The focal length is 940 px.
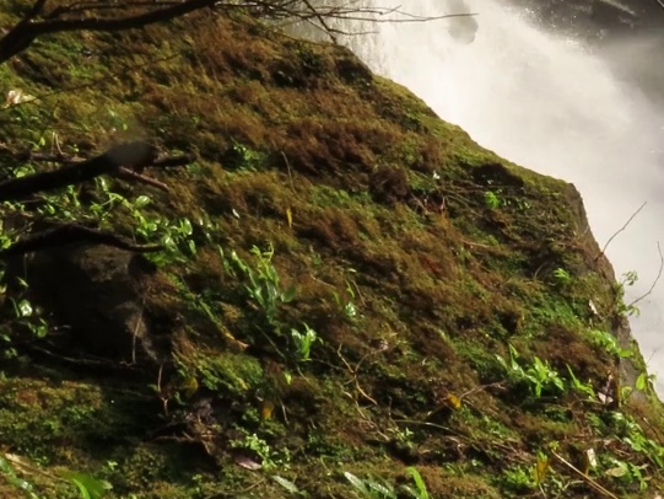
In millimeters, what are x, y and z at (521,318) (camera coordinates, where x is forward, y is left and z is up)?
(3549, -724, -267)

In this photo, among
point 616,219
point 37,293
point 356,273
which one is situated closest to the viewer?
point 37,293

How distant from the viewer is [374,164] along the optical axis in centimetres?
396

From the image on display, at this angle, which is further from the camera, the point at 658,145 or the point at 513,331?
the point at 658,145

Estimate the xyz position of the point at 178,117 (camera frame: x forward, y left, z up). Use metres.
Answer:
(3.70, 0.55, 0.49)

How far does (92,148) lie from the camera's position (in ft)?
11.0

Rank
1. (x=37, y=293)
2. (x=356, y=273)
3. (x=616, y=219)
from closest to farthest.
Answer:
(x=37, y=293) < (x=356, y=273) < (x=616, y=219)

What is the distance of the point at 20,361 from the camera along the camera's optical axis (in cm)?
270

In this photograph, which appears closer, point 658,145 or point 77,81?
point 77,81

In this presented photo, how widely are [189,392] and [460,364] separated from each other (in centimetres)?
97

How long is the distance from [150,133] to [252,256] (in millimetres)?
663

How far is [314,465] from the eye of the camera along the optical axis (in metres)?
2.68

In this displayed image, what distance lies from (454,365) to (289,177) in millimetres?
993

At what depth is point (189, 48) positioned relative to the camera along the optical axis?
158 inches

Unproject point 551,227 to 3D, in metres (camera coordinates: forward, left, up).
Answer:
(4.06, -0.97, 0.10)

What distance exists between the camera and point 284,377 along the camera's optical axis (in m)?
2.87

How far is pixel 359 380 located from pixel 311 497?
53cm

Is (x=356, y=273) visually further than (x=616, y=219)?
No

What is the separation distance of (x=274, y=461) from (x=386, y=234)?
1.24m

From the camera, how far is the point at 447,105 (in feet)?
31.4

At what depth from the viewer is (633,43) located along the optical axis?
12467 millimetres

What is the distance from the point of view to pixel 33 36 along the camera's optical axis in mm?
2782

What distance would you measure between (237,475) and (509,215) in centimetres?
196
